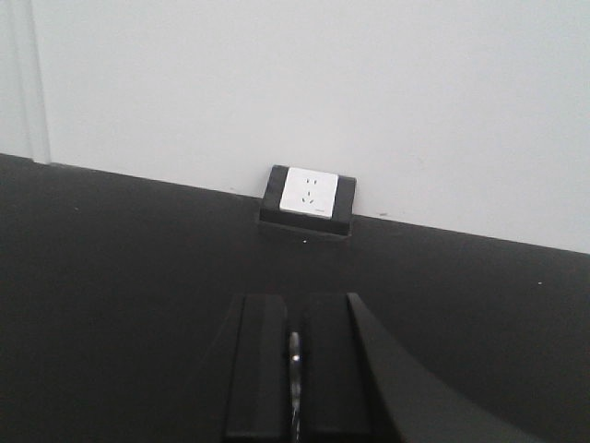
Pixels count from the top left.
As for point <357, 56> and point <408, 412>, the farther away is point <357, 56>.
Point <489, 223> has a depth from the camera of 75.6 cm.
In this photo, of point <513, 269> and point <475, 370>, the one closer to the camera is point <475, 370>.
The distance from the camera to point <521, 107> comes out to 67.5 cm.
Point <406, 213> appears at a camera distance of 77.2 cm.
The straight-line distance between point <408, 412> and point <513, 269> is 67.8 cm.
